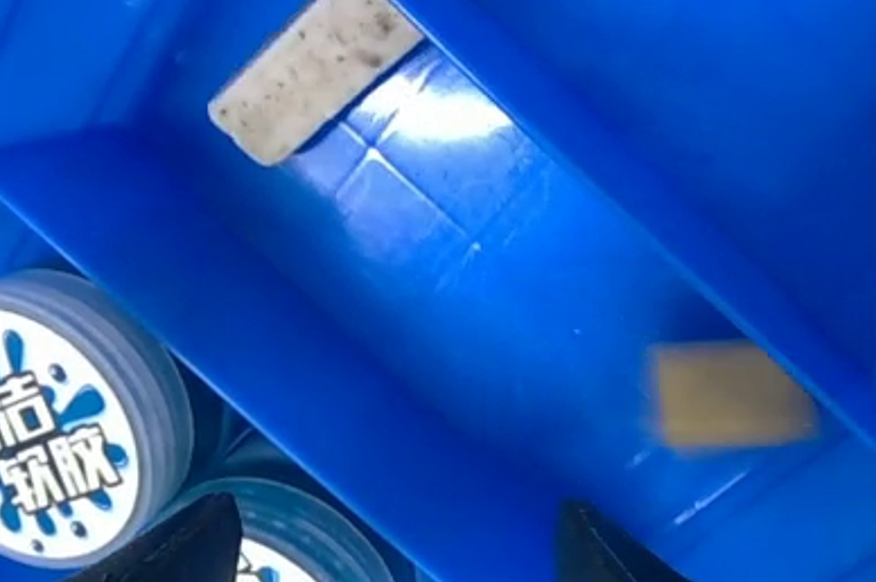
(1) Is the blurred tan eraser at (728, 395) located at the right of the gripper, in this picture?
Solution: Yep
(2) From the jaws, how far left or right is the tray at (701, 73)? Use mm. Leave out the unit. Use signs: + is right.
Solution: 64
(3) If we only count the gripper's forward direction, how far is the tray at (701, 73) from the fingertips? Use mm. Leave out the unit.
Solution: 94
